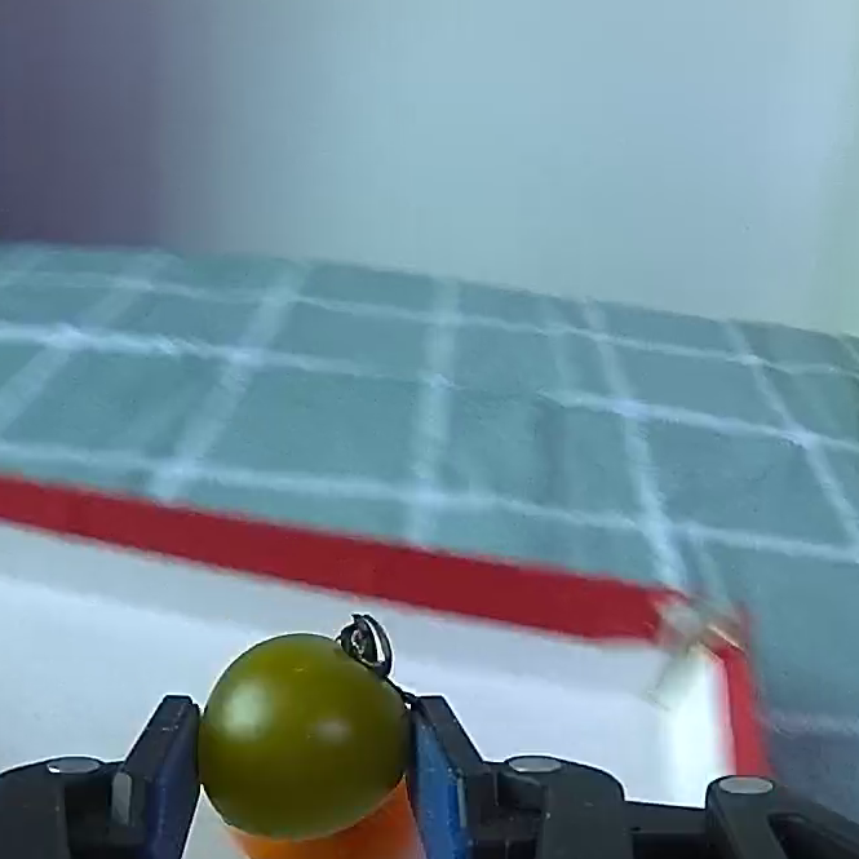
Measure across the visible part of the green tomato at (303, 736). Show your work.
Physical span: about 2.9 cm
Endpoints: (303, 633), (303, 838)
Span in the image = 838 - 633 = 205 px
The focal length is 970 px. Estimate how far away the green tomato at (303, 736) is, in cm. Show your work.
Distance = focal length * physical span / span in the image = 970 * 2.9 / 205 = 13.7 cm
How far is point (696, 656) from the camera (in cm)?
24.2
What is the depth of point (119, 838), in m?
0.09
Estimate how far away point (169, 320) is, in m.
0.50
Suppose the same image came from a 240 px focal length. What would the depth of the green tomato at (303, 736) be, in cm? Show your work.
Distance = focal length * physical span / span in the image = 240 * 2.9 / 205 = 3.4 cm
